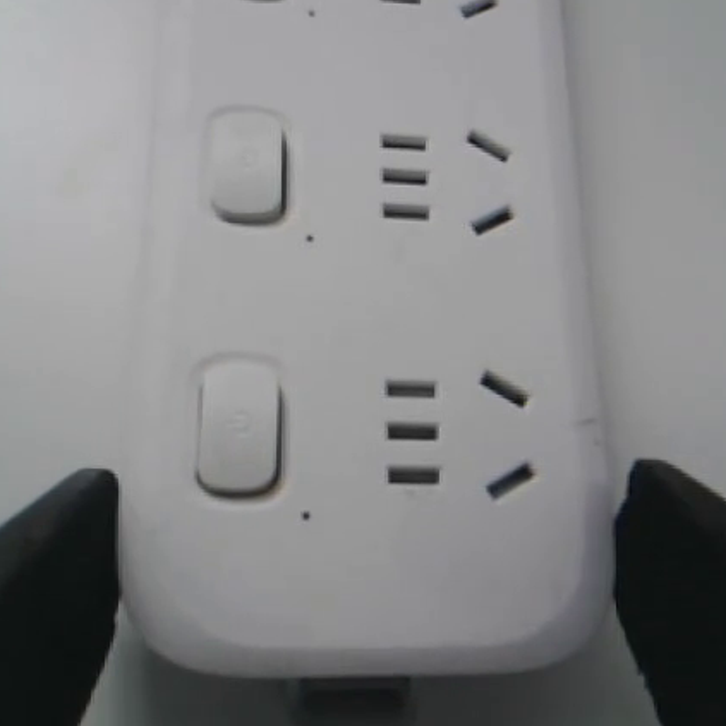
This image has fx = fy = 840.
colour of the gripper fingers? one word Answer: Black
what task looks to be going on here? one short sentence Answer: The gripper seems to be grasping or positioning around a white power strip.
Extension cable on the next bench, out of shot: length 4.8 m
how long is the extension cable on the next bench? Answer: 4.8 m
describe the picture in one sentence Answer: A white power strip with rocker switches and slotted sockets lies on a pale surface, with a dark gripper finger on either side of its near end.
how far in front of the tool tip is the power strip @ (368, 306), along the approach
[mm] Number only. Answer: 20
